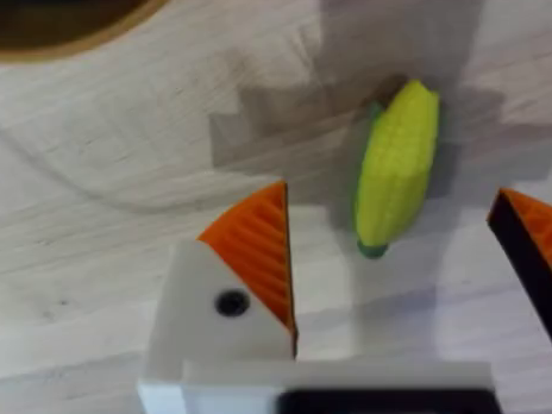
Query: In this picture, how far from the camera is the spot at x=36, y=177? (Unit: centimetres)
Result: about 23.8 cm
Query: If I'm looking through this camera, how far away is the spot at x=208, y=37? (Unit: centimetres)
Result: about 20.3 cm
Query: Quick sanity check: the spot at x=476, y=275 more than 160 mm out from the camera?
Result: yep
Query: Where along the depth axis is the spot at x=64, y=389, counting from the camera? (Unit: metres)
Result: about 0.321 m
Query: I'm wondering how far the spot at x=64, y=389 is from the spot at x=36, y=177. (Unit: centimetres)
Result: about 17.3 cm
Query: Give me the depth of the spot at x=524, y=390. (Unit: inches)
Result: about 12.0 in
